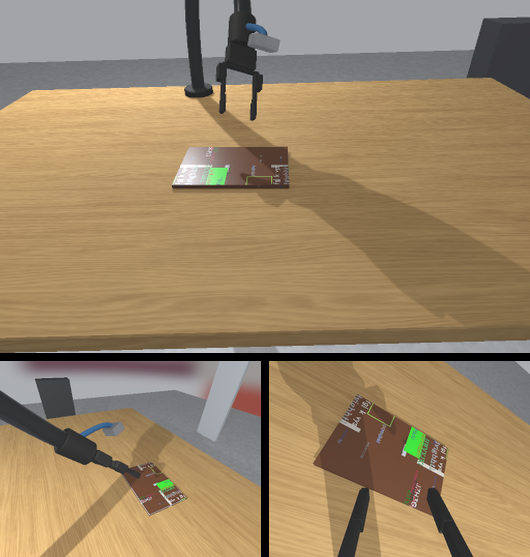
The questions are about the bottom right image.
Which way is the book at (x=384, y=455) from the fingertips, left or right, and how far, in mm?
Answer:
Left 18 mm.
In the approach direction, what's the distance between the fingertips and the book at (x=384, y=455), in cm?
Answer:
Around 10 cm.
